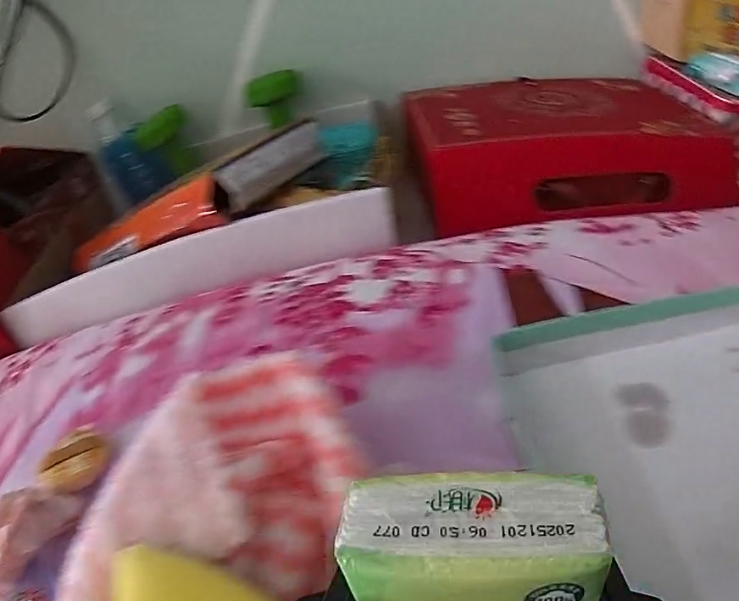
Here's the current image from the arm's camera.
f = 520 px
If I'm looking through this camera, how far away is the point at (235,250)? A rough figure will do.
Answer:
0.43 m
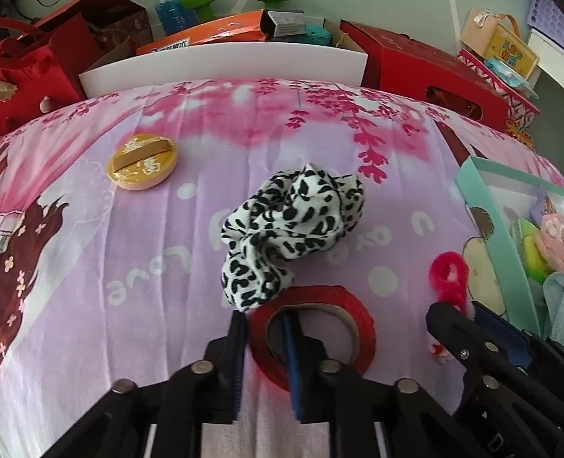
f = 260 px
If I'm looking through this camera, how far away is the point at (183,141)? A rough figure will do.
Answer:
0.19 m
